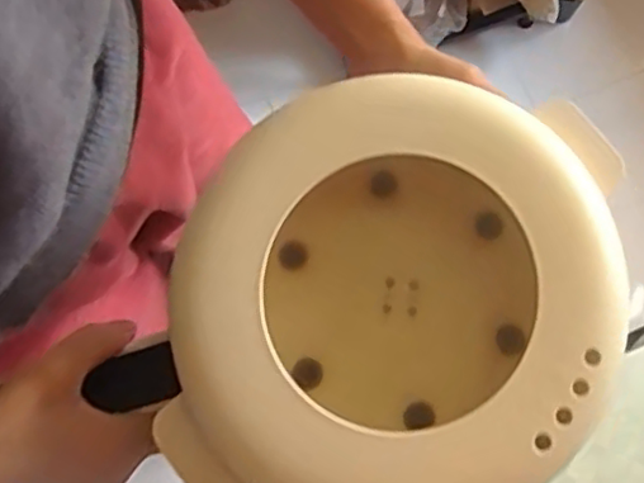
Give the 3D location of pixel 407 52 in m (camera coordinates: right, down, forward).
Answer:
(0.053, -0.116, 0.449)

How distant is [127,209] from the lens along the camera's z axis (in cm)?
49.9

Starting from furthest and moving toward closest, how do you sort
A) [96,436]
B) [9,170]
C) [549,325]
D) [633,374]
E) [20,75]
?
1. [633,374]
2. [96,436]
3. [549,325]
4. [9,170]
5. [20,75]

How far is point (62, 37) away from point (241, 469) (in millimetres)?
207

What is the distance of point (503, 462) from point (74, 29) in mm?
255

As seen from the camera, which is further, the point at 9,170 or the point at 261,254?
the point at 261,254

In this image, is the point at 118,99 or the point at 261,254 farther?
the point at 118,99

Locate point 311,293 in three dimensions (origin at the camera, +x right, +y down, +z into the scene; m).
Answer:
(-0.005, 0.028, 0.430)

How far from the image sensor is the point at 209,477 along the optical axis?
374 mm

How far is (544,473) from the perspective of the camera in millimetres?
342

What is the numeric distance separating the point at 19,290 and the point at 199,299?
13.3 centimetres

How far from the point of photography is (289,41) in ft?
5.33

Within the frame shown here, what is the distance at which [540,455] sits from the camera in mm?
341

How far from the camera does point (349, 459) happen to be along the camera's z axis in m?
0.34

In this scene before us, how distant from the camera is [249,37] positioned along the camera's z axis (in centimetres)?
164.2

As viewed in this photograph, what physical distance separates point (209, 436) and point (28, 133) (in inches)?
6.54

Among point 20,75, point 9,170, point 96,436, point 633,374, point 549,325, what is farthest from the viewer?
point 633,374

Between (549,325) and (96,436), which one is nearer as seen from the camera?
(549,325)

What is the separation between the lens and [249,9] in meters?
1.62

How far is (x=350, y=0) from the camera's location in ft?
1.43

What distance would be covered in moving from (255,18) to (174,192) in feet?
3.82

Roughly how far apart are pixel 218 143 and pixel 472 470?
392 mm

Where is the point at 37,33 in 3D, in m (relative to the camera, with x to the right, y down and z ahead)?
(-0.098, -0.073, 0.268)
